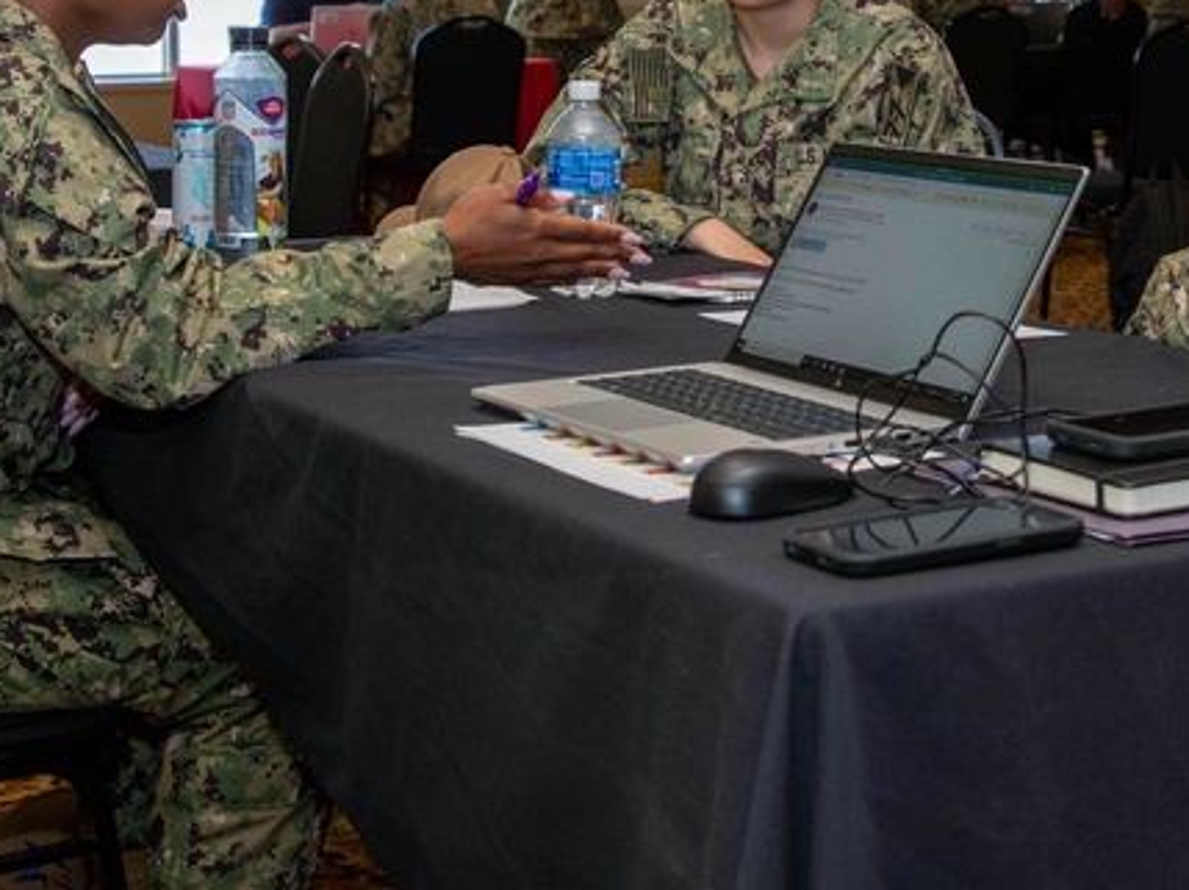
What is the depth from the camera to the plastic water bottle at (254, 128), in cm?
265.6
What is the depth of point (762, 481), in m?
1.32
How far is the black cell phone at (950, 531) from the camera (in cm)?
121.1
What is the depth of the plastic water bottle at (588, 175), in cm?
268.0
